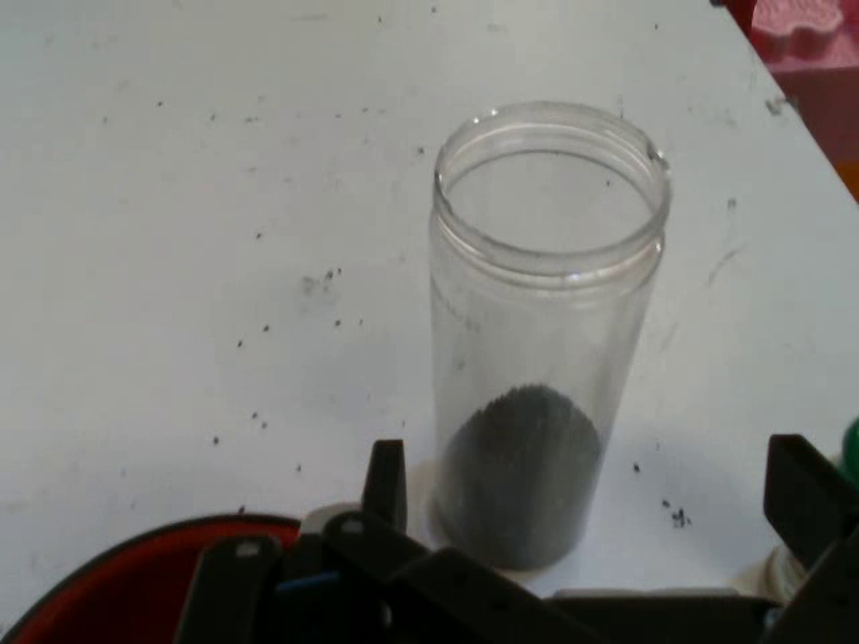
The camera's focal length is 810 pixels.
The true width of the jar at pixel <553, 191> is 6.0cm.
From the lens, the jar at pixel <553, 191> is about 23.9cm away.
